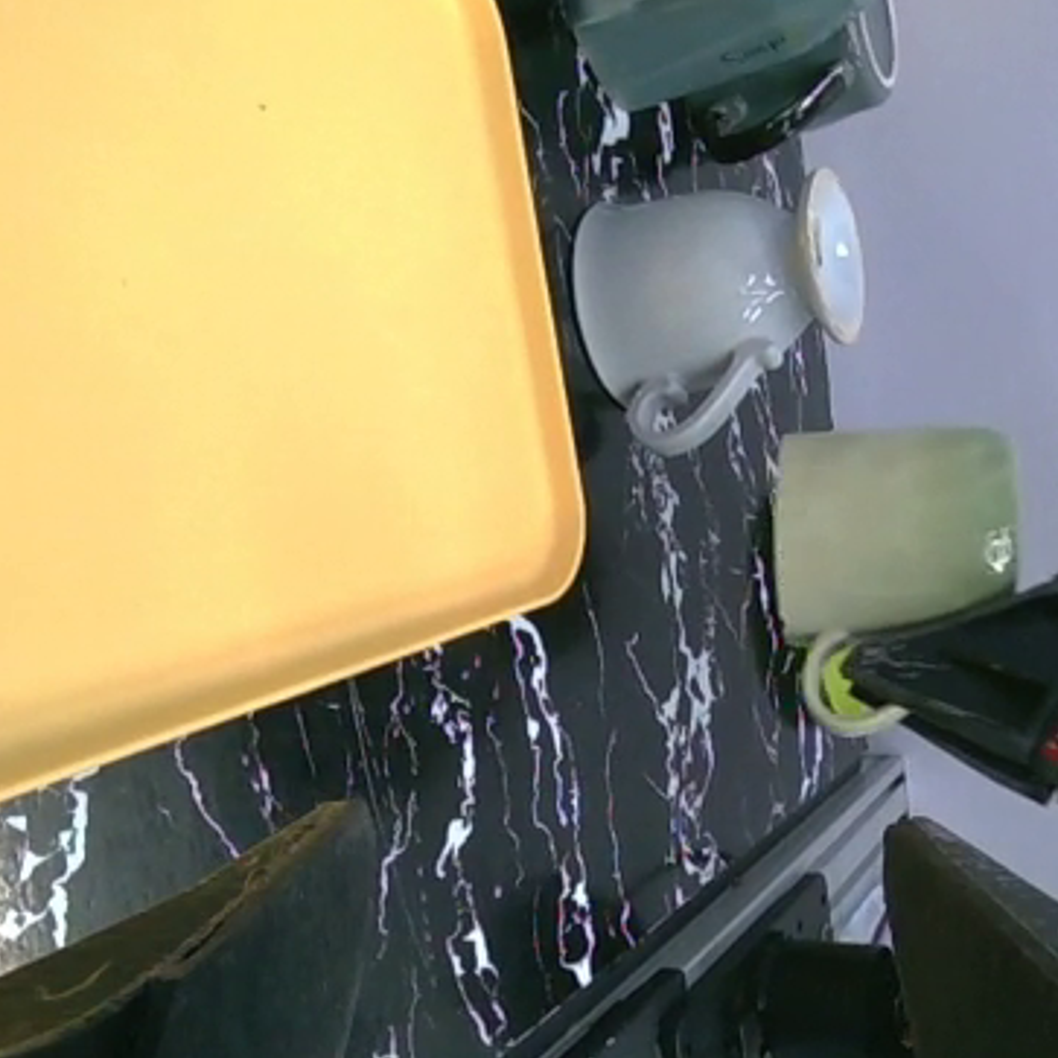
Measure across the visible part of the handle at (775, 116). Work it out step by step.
Actual size: about 7.1 cm
Endpoints: (704, 140), (847, 92)
Apparent size = sqrt((847 - 704)^2 + (140 - 92)^2) = 151 px
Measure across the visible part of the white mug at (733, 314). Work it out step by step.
Actual size: about 11.3 cm
Endpoints: (585, 338), (864, 293)
Apparent size = sqrt((864 - 585)^2 + (338 - 293)^2) = 283 px
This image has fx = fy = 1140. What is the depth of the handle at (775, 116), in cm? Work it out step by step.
Depth = focal length * actual size / apparent size = 1140 * 7.1 / 151 = 53.6 cm
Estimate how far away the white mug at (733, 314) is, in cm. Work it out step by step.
Depth = focal length * actual size / apparent size = 1140 * 11.3 / 283 = 45.5 cm
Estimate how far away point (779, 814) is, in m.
0.615
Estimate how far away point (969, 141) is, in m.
0.719
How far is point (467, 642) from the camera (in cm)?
37.5
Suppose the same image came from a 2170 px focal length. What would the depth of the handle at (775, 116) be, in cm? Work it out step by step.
Depth = focal length * actual size / apparent size = 2170 * 7.1 / 151 = 102.0 cm
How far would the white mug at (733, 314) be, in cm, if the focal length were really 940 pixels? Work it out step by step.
Depth = focal length * actual size / apparent size = 940 * 11.3 / 283 = 37.5 cm
